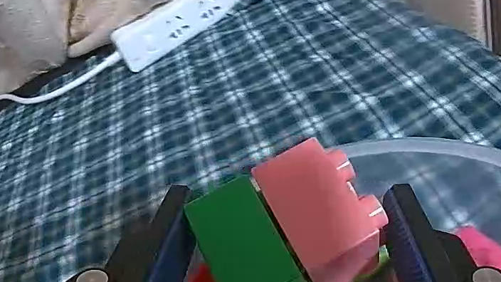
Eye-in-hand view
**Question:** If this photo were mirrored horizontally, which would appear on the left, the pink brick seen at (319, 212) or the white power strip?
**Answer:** the pink brick

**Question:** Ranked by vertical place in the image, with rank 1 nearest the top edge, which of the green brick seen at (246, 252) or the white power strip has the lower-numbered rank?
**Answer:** the white power strip

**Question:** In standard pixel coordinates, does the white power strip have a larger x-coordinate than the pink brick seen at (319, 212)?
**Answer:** no

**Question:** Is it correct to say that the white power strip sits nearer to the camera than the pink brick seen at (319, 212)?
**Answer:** no

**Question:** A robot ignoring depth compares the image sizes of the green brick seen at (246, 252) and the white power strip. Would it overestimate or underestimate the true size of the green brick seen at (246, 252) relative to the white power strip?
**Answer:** overestimate

